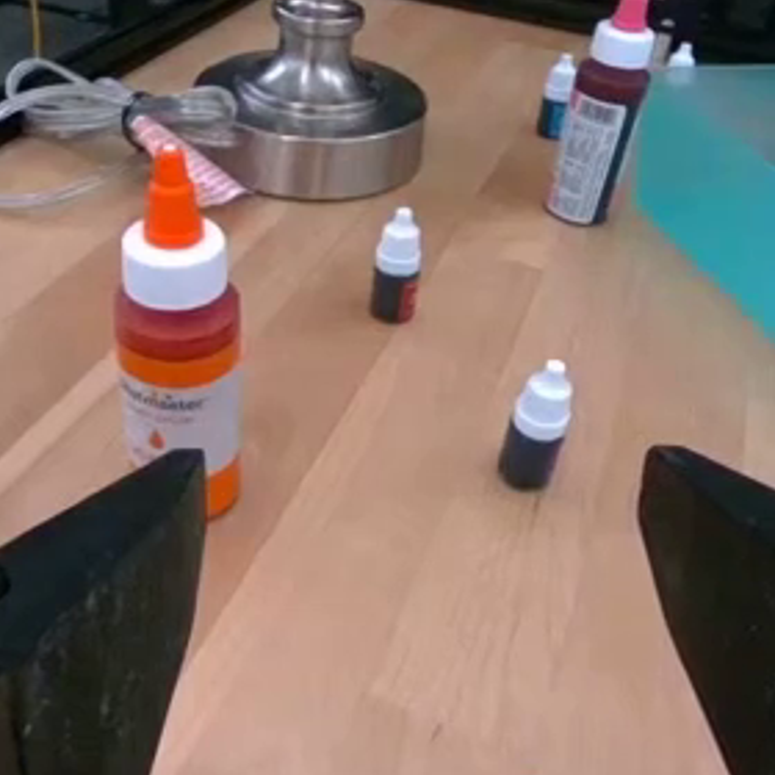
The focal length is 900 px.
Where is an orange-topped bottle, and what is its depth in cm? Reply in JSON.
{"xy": [172, 355], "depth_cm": 24.0}
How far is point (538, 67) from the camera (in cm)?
64.1
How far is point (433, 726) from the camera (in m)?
0.236
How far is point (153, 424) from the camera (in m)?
0.254
